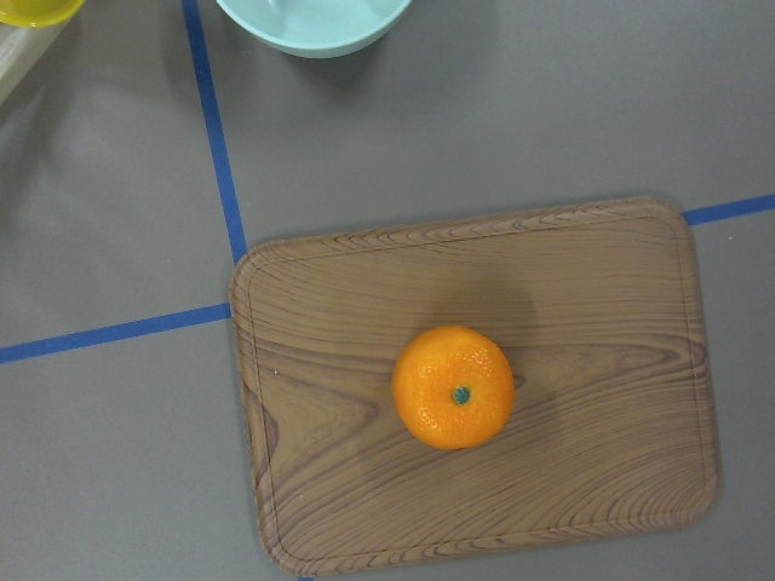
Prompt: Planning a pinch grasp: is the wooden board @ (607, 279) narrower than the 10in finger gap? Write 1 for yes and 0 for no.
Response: 1

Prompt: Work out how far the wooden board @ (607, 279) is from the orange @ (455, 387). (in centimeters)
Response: about 13.2cm

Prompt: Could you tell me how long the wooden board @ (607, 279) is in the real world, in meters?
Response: about 0.297m

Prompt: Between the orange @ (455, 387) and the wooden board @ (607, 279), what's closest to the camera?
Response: the orange

